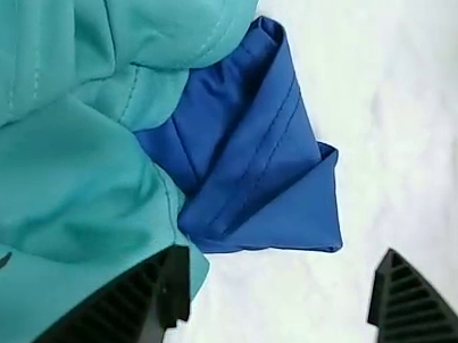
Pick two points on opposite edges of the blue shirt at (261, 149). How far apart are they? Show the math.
Real size ≈ 5.5 cm
Endpoints: (177, 185), (311, 128)
Apparent size = √((311 - 177)² + (185 - 128)²) = 146 px
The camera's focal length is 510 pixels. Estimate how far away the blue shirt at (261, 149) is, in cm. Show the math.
Distance = focal length × real size / apparent size = 510 × 5.5 / 146 = 19.2 cm
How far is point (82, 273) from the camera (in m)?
0.145
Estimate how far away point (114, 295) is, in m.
0.108
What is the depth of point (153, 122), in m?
0.190
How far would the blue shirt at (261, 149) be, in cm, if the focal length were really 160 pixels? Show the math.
Distance = focal length × real size / apparent size = 160 × 5.5 / 146 = 6.0 cm
